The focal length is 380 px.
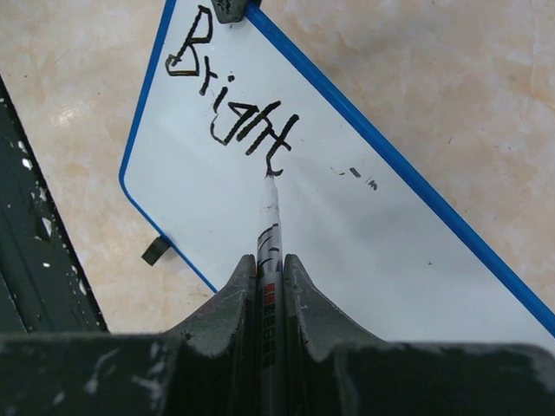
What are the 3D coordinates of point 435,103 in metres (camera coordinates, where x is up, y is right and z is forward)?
(0.097, 0.147, 0.344)

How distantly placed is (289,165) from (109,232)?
0.226m

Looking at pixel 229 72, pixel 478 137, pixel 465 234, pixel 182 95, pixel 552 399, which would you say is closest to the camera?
pixel 552 399

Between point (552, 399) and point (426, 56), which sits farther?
point (426, 56)

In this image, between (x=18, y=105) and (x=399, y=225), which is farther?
(x=18, y=105)

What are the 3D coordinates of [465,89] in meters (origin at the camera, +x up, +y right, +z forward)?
(0.110, 0.174, 0.343)

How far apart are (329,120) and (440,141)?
216mm

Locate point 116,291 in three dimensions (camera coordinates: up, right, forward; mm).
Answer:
(-78, -149, 348)

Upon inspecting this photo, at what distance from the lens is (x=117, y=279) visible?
1.143 feet

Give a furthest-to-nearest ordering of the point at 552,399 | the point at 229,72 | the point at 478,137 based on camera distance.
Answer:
the point at 478,137
the point at 229,72
the point at 552,399

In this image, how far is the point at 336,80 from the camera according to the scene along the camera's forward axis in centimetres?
34.5

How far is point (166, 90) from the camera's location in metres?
0.227

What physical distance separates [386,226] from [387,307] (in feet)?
0.165

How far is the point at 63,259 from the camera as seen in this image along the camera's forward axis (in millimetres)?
348

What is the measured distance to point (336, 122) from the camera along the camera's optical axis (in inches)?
6.63

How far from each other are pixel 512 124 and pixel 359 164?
0.840 feet

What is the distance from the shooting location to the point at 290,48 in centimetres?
16.6

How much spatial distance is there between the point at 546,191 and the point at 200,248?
318mm

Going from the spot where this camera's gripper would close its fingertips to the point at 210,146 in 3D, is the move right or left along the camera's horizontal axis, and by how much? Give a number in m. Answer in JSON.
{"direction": "left", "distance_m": 0.039}

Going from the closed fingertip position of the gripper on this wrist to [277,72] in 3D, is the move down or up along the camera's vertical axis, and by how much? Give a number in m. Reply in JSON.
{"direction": "up", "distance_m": 0.085}

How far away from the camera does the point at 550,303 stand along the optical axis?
342mm

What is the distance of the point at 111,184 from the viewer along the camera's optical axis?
0.349 meters

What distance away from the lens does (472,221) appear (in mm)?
342

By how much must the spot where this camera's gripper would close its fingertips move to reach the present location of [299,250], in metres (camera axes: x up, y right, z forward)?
(-0.003, 0.015, 0.074)

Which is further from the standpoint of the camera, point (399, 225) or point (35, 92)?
point (35, 92)

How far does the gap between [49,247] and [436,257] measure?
336 mm

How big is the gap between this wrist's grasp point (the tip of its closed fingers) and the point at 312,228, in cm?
6.3
